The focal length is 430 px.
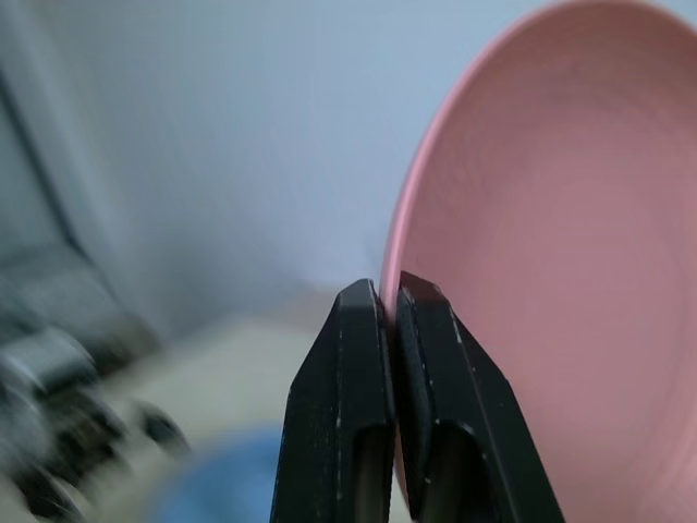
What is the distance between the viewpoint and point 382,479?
63 mm

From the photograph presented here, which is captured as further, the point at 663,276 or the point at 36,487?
the point at 36,487

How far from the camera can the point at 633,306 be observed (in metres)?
0.148

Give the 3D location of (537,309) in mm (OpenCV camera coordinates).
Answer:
(59, 14, 130)

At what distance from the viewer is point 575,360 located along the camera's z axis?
0.138 m

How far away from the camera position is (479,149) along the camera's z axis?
0.115 meters

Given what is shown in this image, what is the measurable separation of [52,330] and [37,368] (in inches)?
1.37

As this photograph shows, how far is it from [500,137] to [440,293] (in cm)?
6.4

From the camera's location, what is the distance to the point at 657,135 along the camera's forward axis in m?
0.147

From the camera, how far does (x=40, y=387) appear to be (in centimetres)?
29.7

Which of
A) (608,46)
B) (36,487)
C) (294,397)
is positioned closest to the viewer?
(294,397)

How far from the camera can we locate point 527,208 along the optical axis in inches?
5.08

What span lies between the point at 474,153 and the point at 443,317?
2.33 inches

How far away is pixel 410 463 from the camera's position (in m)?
0.067

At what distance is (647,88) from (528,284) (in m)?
0.079

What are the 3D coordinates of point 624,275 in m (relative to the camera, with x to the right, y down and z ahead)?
(0.097, 0.004, 0.146)

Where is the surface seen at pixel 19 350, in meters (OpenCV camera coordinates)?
(-0.227, 0.061, 0.296)

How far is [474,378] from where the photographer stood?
0.064 metres

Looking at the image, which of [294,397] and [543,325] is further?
[543,325]

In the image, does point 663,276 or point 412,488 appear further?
point 663,276

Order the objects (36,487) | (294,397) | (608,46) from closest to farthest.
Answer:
(294,397), (608,46), (36,487)

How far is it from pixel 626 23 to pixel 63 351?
368 mm

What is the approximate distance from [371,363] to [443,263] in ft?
0.171
